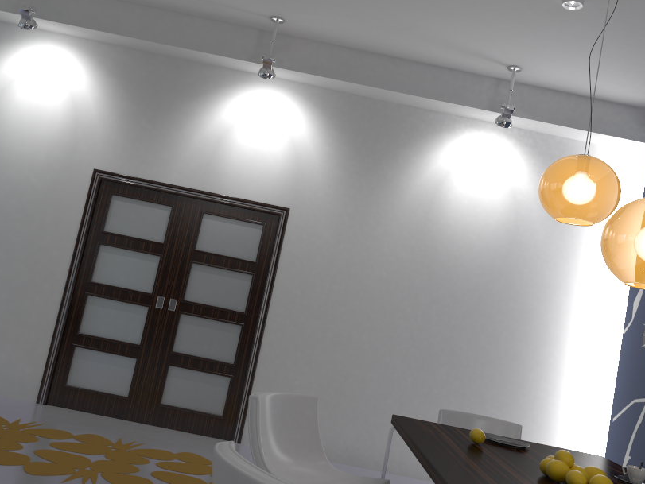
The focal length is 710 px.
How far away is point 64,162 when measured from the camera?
20.5ft

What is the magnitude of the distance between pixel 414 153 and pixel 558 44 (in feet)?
5.32

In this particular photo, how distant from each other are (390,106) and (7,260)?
143 inches

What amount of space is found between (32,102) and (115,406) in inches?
109

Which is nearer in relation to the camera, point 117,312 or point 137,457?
point 137,457

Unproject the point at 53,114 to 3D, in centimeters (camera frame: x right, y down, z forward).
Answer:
(-239, -114, 627)

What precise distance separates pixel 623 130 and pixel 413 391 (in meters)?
2.90

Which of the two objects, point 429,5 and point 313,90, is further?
point 313,90

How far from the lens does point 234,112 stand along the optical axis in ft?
20.7

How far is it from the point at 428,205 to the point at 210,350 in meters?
2.30

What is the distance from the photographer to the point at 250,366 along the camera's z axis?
6.10 m

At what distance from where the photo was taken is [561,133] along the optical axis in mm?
6245

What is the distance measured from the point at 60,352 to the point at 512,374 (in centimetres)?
390

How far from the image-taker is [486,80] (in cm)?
608

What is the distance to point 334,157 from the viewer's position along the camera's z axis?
6.29 m

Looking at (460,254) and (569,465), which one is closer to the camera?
(569,465)

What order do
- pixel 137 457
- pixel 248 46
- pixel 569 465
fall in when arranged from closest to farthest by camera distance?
pixel 569 465
pixel 137 457
pixel 248 46

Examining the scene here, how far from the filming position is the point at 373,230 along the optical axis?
246 inches

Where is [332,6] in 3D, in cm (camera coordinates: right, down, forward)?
(7, -179, 532)

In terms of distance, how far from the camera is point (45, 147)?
6.25 meters

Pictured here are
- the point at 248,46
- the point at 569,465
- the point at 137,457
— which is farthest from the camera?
the point at 248,46

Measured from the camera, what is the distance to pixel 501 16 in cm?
490

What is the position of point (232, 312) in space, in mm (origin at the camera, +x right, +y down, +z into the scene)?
(-781, 614, 6166)
